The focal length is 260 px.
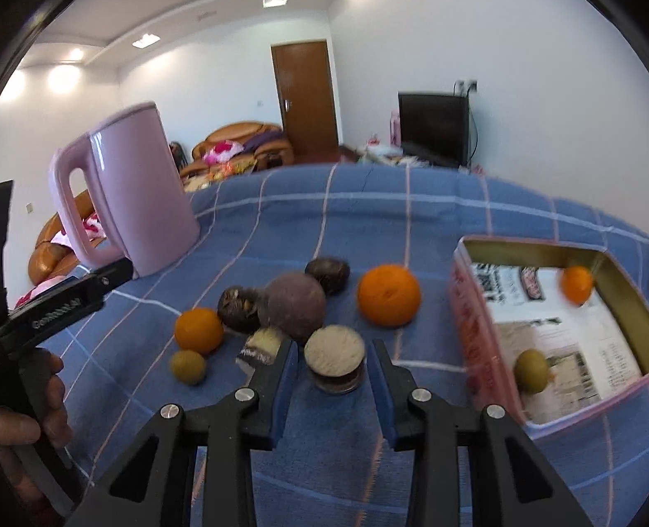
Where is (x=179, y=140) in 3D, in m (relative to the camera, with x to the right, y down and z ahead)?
(-2.376, -2.063, 3.320)

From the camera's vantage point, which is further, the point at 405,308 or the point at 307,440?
the point at 405,308

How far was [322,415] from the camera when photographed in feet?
0.420

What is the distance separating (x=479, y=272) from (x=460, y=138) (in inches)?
54.78

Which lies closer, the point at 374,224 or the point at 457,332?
the point at 457,332

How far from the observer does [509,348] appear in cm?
13.9

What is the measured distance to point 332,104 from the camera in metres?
3.617

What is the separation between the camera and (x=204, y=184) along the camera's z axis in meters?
1.732

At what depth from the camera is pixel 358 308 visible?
0.194m

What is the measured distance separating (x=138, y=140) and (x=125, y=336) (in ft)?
0.716

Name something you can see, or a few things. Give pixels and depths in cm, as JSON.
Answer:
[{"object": "pink kettle", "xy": [128, 190], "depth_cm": 22.5}, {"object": "small green fruit", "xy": [187, 367], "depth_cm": 14.2}, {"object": "pink tin", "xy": [484, 347], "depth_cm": 11.4}, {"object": "blue checked tablecloth", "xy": [368, 211], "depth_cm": 26.3}, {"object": "large purple fruit", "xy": [295, 306], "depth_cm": 15.0}]

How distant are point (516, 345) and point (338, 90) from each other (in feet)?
14.418

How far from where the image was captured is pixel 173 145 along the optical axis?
3.177 meters

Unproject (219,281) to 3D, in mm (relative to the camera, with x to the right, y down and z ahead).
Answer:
(-105, 17, 242)

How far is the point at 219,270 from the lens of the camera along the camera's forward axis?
10.09 inches

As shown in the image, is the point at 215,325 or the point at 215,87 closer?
the point at 215,325

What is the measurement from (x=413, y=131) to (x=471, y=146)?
510 mm

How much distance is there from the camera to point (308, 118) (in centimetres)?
368.0
